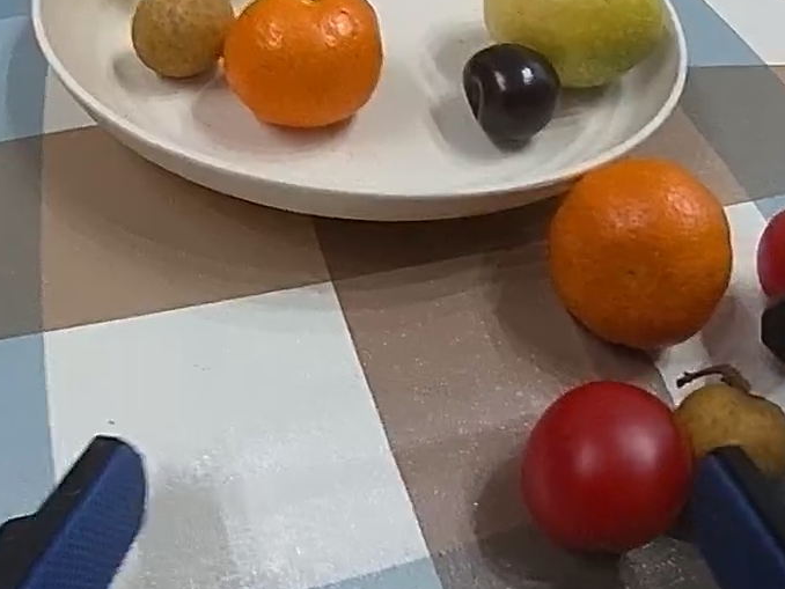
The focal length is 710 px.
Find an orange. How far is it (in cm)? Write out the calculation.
Location: (637, 238)
Endpoints: (640, 159), (640, 348)
Span in pixels = 348 - 159 = 189 px
Physical span ~ 4.6 cm
Depth = focal length * physical span / span in pixels = 710 * 4.6 / 189 = 17.3 cm
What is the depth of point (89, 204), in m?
0.18
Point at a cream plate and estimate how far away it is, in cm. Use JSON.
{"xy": [411, 155], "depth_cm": 20.9}
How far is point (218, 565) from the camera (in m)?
0.13
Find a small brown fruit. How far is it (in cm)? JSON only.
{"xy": [713, 417], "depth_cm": 14.0}
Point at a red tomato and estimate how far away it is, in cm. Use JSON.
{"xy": [604, 479], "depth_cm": 12.5}
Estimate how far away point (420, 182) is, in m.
0.20
